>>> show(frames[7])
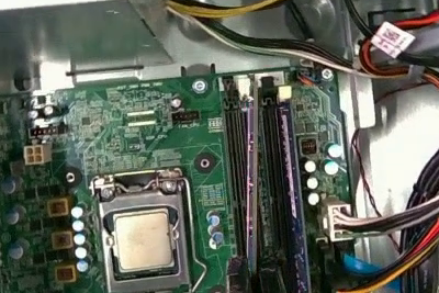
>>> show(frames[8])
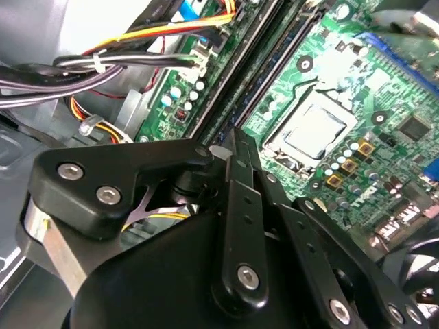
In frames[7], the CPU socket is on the left.
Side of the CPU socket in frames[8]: right.
